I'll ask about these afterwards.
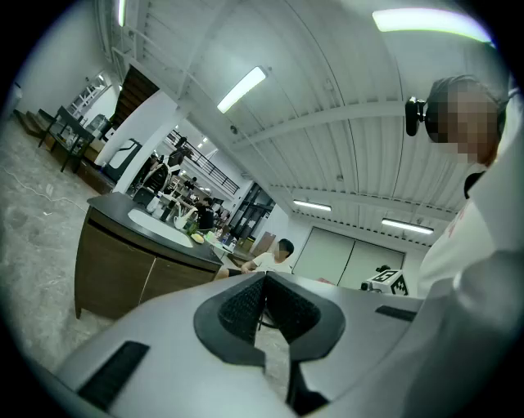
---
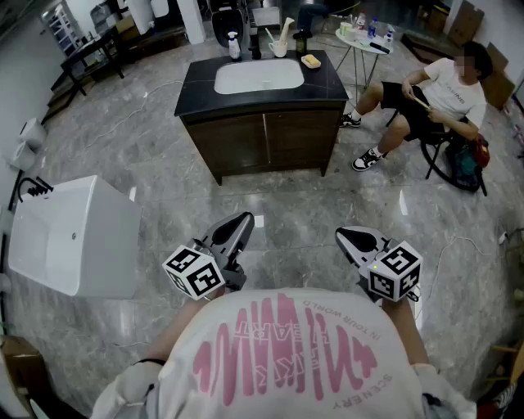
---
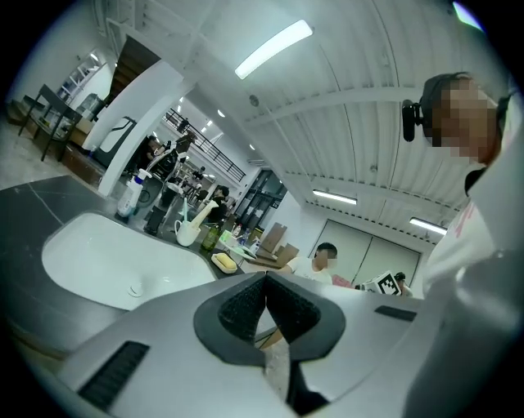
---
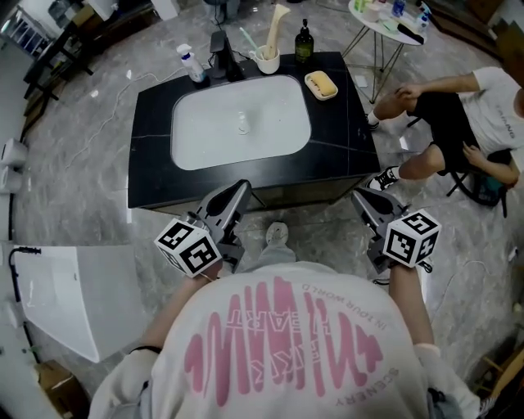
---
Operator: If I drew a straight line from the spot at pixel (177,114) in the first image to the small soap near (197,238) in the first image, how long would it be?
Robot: Somewhere around 306 centimetres.
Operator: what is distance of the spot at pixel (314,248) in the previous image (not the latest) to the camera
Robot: 415 centimetres.
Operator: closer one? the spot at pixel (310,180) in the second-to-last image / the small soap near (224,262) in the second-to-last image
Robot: The small soap near (224,262) in the second-to-last image is the nearer one.
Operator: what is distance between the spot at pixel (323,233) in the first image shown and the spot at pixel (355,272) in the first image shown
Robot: I'd say 184 centimetres.
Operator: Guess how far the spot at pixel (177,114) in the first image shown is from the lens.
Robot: 205 centimetres, roughly.
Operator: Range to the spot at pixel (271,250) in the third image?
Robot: About 479 centimetres from the camera.
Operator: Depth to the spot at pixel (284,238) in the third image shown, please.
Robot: 486 centimetres or so.
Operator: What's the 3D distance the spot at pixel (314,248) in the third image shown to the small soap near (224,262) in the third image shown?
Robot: It's about 434 centimetres.
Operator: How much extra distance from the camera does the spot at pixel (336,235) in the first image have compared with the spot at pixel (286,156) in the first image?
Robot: Approximately 146 centimetres.
